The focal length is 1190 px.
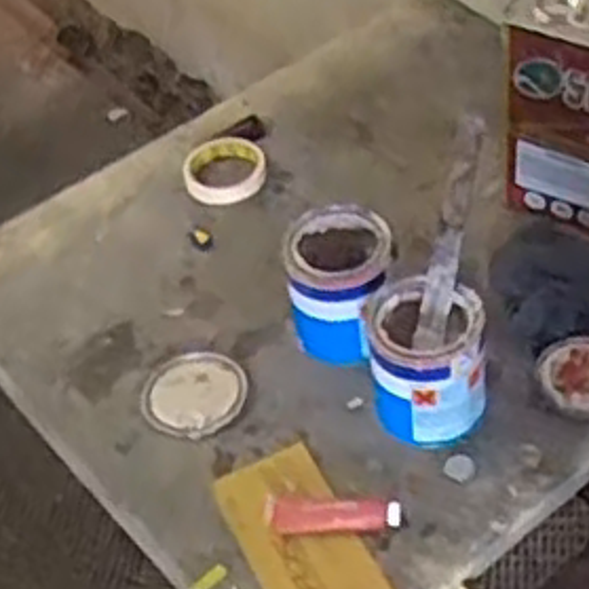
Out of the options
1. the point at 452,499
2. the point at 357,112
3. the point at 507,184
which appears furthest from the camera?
the point at 357,112

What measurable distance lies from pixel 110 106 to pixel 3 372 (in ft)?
4.484

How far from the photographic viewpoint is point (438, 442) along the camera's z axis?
1.091 m

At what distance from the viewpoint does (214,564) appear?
105.8cm

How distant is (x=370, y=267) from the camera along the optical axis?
1.133 metres

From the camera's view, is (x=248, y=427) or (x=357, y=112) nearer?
(x=248, y=427)

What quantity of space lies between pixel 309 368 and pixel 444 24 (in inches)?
22.69

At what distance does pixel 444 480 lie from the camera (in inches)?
42.26

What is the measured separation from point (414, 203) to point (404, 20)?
36.4 cm

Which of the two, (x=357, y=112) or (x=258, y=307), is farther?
(x=357, y=112)

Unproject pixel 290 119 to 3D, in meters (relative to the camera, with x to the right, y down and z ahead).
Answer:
(-0.005, -0.213, 1.449)

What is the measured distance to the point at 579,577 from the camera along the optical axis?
169.2 centimetres

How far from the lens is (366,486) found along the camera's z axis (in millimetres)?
1084

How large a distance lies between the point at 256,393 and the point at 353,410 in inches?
3.87

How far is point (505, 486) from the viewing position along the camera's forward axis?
1073mm

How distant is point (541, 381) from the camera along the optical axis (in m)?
1.143

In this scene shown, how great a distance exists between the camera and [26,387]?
4.002 ft

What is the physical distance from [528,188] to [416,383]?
1.084ft

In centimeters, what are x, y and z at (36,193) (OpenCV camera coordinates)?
(-50.1, -20.1, 240.3)

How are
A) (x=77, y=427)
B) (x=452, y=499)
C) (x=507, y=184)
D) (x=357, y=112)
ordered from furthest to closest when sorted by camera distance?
(x=357, y=112)
(x=507, y=184)
(x=77, y=427)
(x=452, y=499)

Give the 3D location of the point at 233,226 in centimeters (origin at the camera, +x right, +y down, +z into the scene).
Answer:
(-6.7, -7.5, 133.8)

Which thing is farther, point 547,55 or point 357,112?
point 357,112

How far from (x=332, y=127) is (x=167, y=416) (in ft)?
1.464
